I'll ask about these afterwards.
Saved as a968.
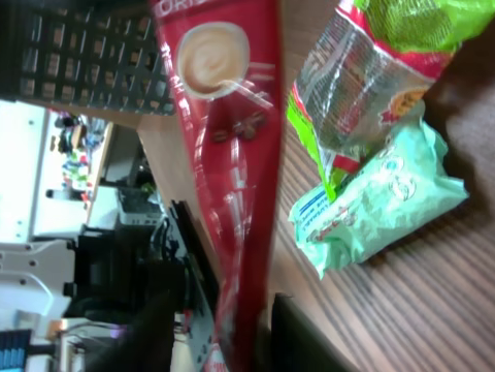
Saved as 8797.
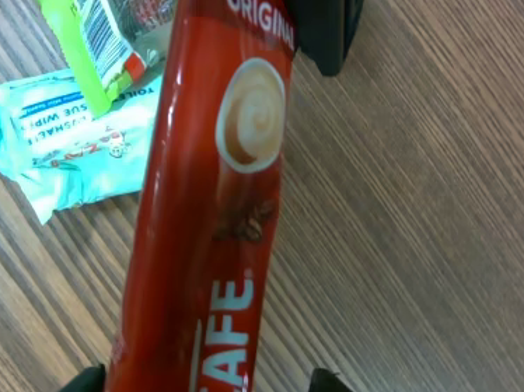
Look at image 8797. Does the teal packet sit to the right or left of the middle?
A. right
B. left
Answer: B. left
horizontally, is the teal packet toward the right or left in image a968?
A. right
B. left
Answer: A. right
